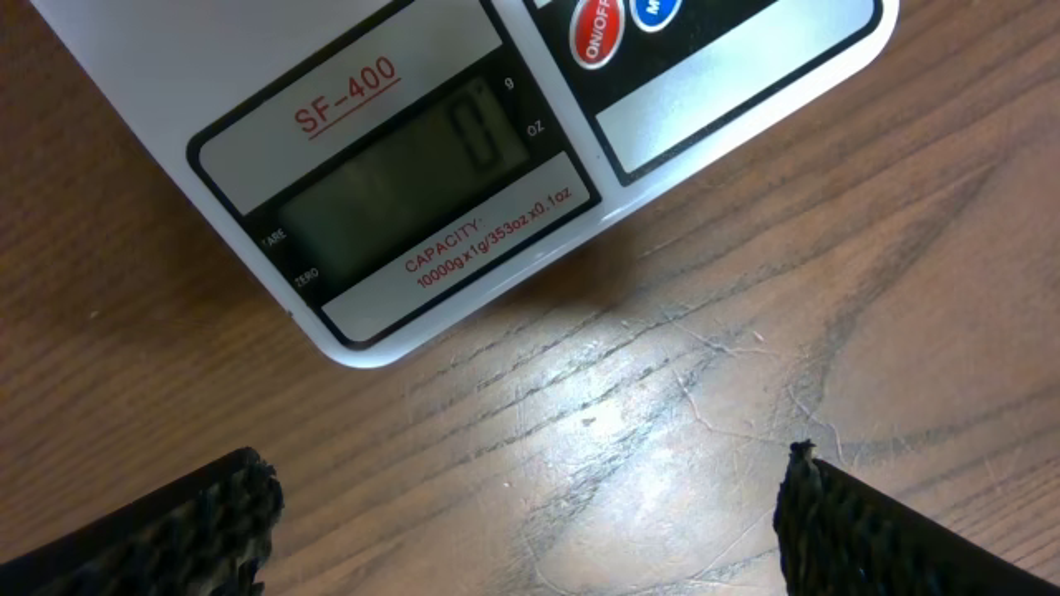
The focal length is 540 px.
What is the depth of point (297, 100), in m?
0.106
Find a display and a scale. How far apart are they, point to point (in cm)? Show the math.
Display: at (395, 192), depth ≈ 11.5 cm
Scale: at (403, 141), depth ≈ 11.2 cm
Difference across the image ≈ 1.0 cm
Depth difference = 11.5 − 11.2 = 0.3 cm
Total distance = √(difference across the image² + depth difference²) = √(1.0² + 0.3²) = 1.0 cm
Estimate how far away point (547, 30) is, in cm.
10.9
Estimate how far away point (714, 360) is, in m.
0.151
